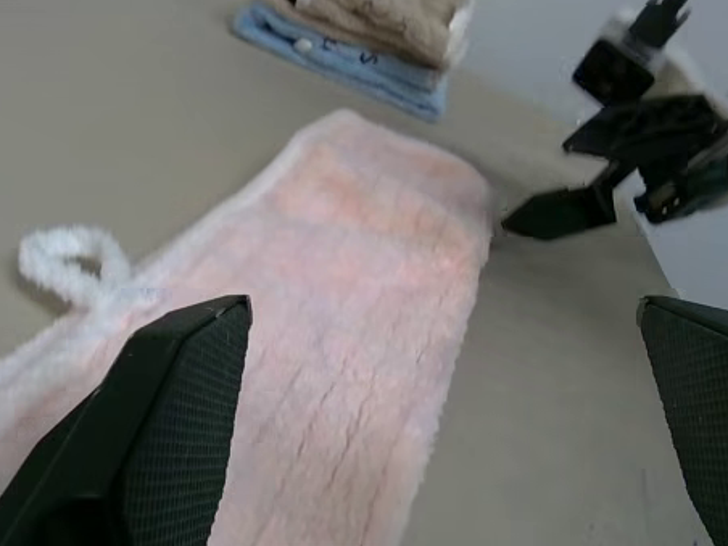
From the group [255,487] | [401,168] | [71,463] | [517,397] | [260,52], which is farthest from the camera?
[260,52]

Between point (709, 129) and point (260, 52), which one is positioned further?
point (260, 52)

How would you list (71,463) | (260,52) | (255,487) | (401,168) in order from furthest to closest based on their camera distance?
(260,52), (401,168), (255,487), (71,463)

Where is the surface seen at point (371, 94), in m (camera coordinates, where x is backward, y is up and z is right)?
(-0.472, 0.133, 0.006)

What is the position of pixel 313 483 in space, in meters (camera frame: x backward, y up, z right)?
(-0.165, -0.055, -0.013)

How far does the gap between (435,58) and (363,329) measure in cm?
29.6

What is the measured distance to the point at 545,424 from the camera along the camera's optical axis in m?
0.219

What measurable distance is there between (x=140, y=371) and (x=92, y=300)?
123mm

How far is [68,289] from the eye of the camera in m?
0.183

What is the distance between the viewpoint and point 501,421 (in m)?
0.212

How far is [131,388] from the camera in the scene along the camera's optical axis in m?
0.070

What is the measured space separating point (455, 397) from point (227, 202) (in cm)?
11.5

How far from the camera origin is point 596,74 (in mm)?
318

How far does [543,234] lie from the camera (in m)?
0.343

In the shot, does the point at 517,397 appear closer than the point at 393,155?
Yes

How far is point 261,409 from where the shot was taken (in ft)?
0.580

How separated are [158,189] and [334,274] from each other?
3.08 inches

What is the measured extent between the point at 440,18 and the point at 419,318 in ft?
0.974

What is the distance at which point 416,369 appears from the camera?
8.43 inches

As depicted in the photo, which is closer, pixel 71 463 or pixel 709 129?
pixel 71 463

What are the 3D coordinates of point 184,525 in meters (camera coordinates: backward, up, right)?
(-0.074, -0.029, -0.021)

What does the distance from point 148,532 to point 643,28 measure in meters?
0.322

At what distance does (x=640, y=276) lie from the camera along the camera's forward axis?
352 mm
